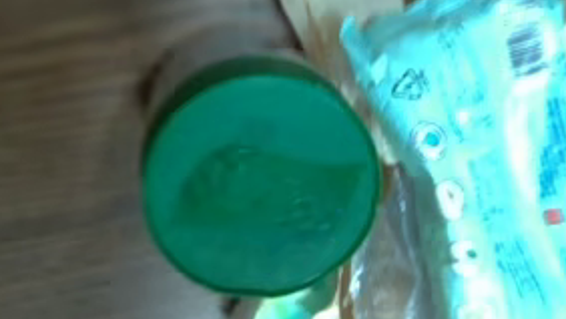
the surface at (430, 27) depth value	207 mm
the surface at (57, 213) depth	257 mm
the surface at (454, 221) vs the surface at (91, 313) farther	The surface at (91, 313)
